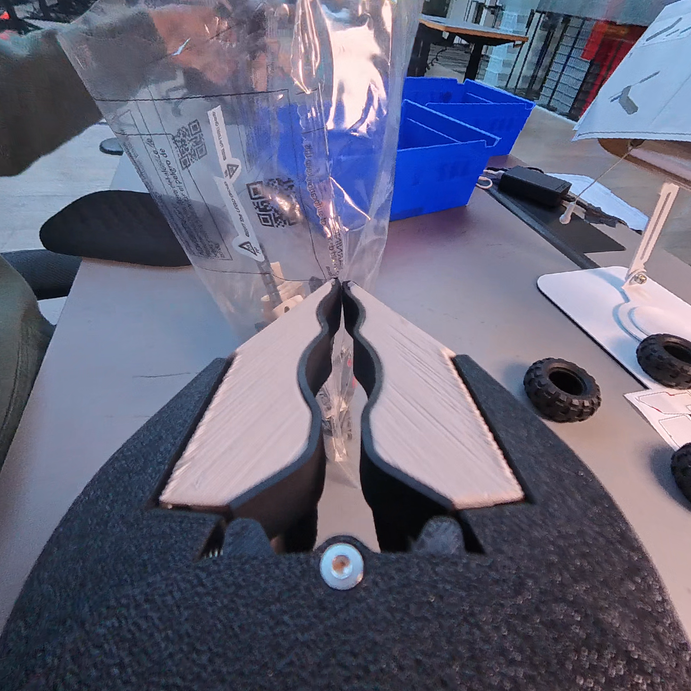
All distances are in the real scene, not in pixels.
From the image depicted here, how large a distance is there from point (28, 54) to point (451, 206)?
52.2 cm

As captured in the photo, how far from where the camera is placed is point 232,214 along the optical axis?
5.66 inches

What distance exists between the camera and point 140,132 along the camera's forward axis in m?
0.13

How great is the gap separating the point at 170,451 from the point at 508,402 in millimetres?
70

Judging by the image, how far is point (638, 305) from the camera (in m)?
0.42

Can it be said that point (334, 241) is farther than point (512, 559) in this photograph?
Yes

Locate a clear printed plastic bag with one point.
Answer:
[246, 124]

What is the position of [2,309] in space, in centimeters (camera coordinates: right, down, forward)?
(-26.1, -2.9, 28.8)

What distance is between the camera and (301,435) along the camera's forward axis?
7.6 cm

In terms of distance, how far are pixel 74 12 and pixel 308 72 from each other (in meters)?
6.71

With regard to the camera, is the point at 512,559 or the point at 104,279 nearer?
the point at 512,559

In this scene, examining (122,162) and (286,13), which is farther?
(122,162)

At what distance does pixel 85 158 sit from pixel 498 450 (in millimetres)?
2792

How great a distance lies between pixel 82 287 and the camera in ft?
1.17

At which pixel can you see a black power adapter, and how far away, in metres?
[535, 183], 0.613 metres

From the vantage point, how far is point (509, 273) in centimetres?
45.7

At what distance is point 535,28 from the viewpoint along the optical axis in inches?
181.71

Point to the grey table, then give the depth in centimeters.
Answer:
[457, 286], 42.6 centimeters

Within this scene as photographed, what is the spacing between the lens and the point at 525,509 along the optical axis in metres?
0.07

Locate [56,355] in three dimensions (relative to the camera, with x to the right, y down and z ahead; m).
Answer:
(-0.225, 0.006, 0.298)
